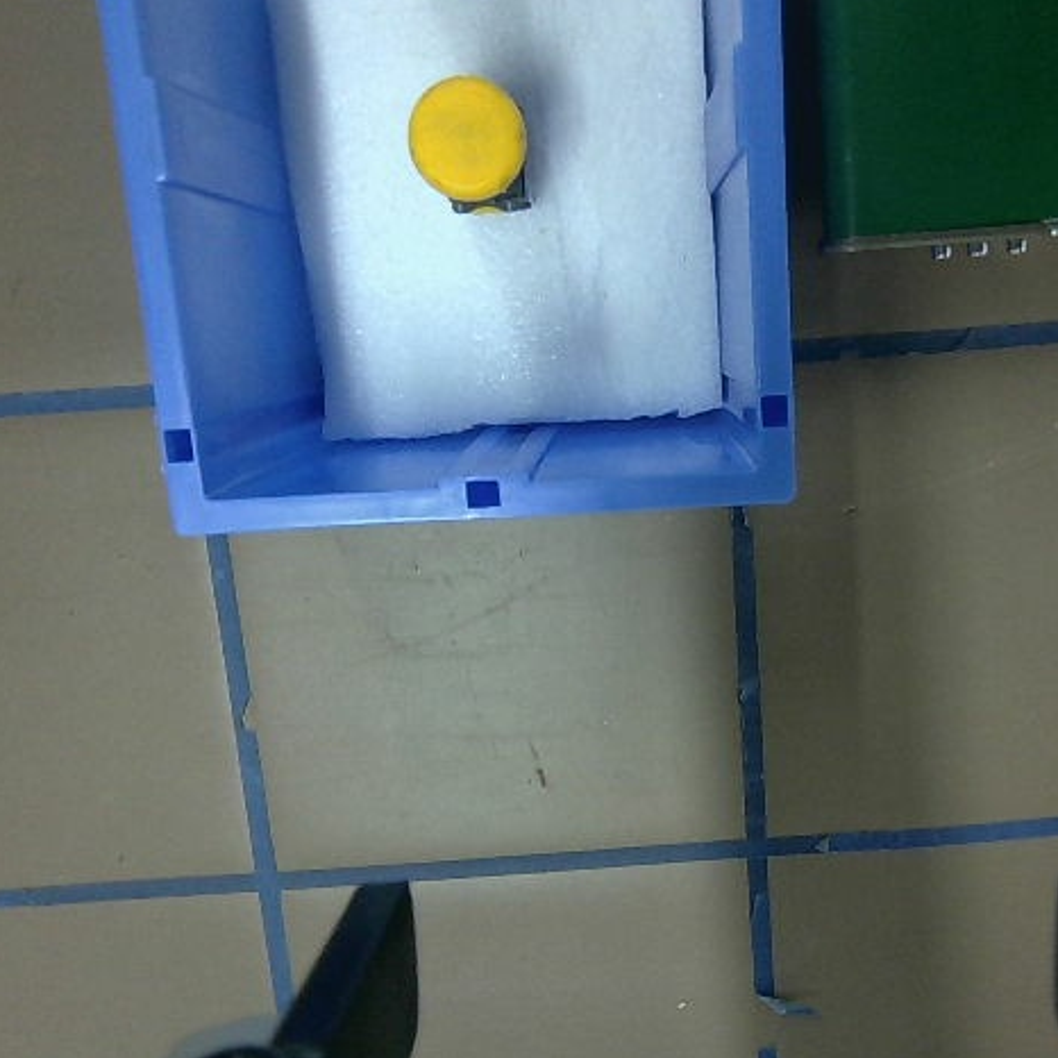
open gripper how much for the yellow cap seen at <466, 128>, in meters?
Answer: 0.038 meters
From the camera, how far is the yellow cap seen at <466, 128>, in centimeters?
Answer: 34.3 centimeters
